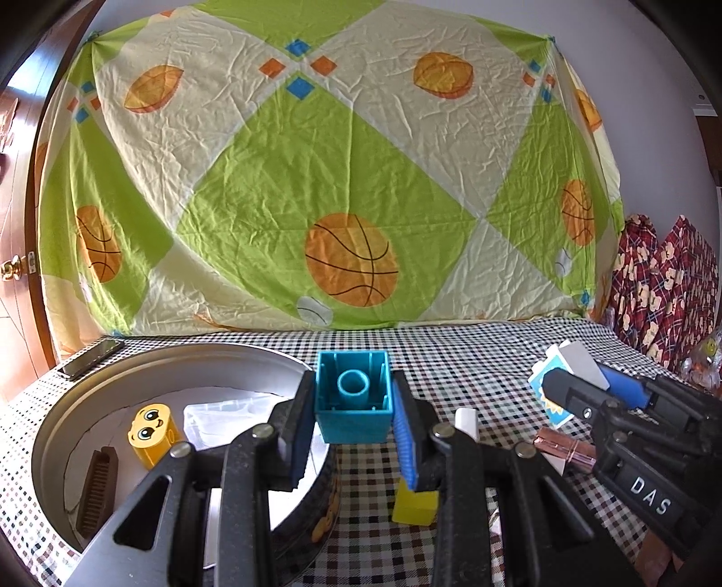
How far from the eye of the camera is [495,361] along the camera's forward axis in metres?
0.379

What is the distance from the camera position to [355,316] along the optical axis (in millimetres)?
494

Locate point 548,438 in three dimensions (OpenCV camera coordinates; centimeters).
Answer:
(16.1, 10.6, 16.6)

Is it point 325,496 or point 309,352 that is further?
point 309,352

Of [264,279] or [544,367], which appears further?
[264,279]

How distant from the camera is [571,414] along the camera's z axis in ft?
0.352

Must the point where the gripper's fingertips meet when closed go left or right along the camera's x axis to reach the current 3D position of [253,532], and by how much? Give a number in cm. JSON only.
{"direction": "left", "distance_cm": 2.0}

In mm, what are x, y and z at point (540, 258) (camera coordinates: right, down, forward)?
(405, -107, 489)

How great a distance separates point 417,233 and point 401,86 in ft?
0.913

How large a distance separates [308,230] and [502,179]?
1.256ft

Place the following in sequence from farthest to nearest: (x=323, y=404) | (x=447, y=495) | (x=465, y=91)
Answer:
(x=465, y=91), (x=323, y=404), (x=447, y=495)

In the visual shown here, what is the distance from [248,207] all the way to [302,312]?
0.205m

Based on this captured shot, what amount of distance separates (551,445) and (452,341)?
29.7cm

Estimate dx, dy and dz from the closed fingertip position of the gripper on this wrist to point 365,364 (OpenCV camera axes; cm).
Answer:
(0.6, -1.0, -0.9)

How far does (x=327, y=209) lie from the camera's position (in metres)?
0.419

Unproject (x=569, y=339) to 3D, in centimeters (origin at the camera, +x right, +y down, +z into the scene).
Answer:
(42.8, 6.0, 42.0)

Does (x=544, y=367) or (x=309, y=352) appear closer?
(x=544, y=367)

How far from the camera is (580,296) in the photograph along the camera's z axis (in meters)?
0.506

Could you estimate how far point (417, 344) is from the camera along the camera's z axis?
44.3 centimetres

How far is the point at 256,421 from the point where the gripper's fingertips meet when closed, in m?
0.104

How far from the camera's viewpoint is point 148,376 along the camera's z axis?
248mm

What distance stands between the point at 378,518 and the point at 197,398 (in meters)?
0.235

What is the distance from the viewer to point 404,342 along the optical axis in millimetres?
452

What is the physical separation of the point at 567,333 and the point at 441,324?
27.7 cm

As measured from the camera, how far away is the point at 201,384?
0.949 feet

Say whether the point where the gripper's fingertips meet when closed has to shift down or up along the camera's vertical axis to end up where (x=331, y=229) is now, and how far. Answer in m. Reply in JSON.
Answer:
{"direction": "up", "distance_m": 0.162}

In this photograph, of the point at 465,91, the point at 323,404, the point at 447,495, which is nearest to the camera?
the point at 447,495
